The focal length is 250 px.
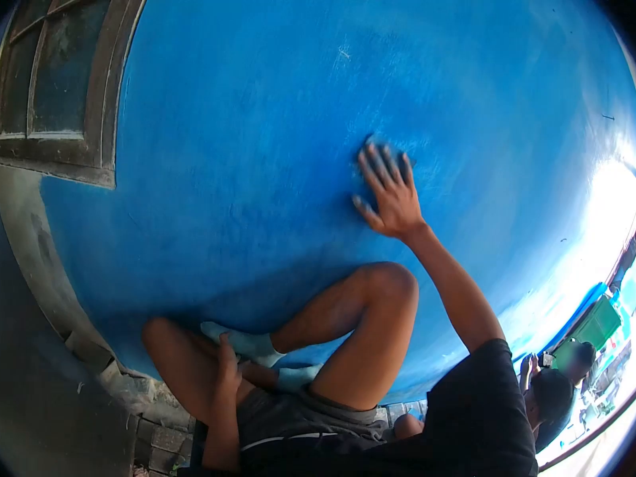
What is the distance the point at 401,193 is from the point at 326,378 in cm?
40.0

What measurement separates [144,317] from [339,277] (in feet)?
1.793

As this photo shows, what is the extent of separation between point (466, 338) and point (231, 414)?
0.457 m

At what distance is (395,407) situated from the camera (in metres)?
1.015

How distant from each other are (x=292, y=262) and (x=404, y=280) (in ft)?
0.738

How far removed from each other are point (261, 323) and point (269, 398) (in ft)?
0.627

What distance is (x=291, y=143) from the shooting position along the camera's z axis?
1.205ft

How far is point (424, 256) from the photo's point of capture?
1.284 feet

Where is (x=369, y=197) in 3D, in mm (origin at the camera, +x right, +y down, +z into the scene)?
(88, -70, 410)

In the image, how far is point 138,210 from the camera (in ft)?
1.291

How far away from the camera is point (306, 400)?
0.443 m

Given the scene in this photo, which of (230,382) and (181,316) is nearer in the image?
(230,382)

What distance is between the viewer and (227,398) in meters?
0.383

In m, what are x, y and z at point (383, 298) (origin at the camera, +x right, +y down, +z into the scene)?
(0.121, 0.110, 0.431)

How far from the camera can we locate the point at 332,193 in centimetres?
41.6

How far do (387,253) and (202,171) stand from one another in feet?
1.274

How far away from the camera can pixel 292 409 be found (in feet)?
1.371

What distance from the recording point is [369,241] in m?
0.477

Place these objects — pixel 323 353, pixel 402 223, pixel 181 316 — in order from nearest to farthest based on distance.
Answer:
pixel 402 223 < pixel 181 316 < pixel 323 353

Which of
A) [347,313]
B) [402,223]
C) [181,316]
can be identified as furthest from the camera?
[181,316]

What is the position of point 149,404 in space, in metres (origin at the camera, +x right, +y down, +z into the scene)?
(-0.717, 0.723, 0.680)

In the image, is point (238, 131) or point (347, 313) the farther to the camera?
point (347, 313)

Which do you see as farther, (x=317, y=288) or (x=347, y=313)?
(x=317, y=288)
